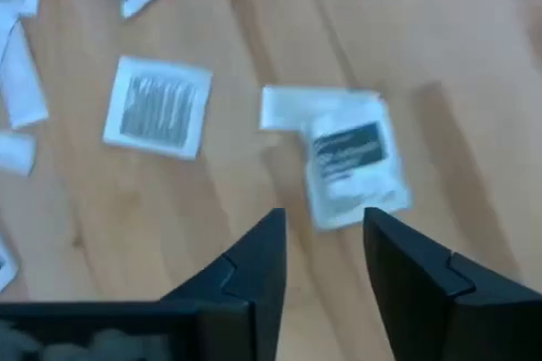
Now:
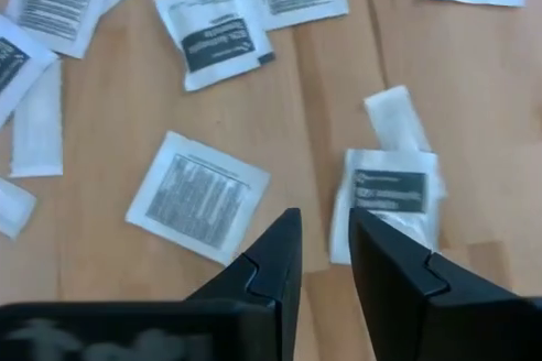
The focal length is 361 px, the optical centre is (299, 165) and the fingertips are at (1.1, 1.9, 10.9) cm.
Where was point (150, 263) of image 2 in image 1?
[134, 173]
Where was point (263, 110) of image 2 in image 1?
[194, 17]
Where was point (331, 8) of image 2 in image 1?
out of view
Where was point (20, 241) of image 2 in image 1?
[32, 177]
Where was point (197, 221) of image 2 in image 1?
[161, 128]
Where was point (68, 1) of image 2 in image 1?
out of view
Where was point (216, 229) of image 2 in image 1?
[177, 130]
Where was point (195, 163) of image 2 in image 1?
[148, 78]
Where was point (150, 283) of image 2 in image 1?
[139, 190]
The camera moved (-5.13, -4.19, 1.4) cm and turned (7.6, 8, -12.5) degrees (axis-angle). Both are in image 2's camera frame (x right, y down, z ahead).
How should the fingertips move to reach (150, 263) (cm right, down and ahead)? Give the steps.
Match in image 1: (134, 173)
Lens distortion: small
Without the rotation = (134, 173) rotated by (-7.6, -8, 12.5) degrees = (65, 179)
Parallax in x = 65 - 150 = -85 px
Pixels from centre = 65 - 299 = -234 px
Depth = (focal length * move right - pixels from centre * move ahead) / parallax = (361 * (-5.13) - (-234) * 1.4) / (-85) = (-1851.93 - (-327.6)) / (-85) = -1524.33 / (-85) = 17.9 cm
Right of the camera = (x - centre x) * depth / focal length = (150 - 299) * 17.9 / 361 = -7.4 cm
Down from the camera = (y - centre y) * depth / focal length = (263 - 165) * 17.9 / 361 = 4.9 cm
Offset = (right, down, depth) - fingertips = (-7.4, 4.9, 17.9) - (1.1, 1.9, 10.9) = (-8.5, 3.0, 7.0) cm
Would the fingertips close on that exact spot? no
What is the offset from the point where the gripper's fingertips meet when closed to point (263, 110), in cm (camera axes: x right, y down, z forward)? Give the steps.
Match in image 1: (194, 17)
Lens distortion: small
Without the rotation = (194, 17) rotated by (-7.6, -8, 12.5) degrees = (174, 41)
Parallax in x = 174 - 263 = -89 px
Pixels from centre = 174 - 299 = -125 px
Depth = (focal length * move right - pixels from centre * move ahead) / parallax = (361 * (-5.13) - (-125) * 1.4) / (-89) = (-1851.93 - (-175)) / (-89) = -1676.93 / (-89) = 18.8 cm
Right of the camera = (x - centre x) * depth / focal length = (263 - 299) * 18.8 / 361 = -1.9 cm
Down from the camera = (y - centre y) * depth / focal length = (110 - 165) * 18.8 / 361 = -2.9 cm
Offset = (right, down, depth) - fingertips = (-1.9, -2.9, 18.8) - (1.1, 1.9, 10.9) = (-3.0, -4.8, 7.9) cm
Would the fingertips close on that exact spot? no
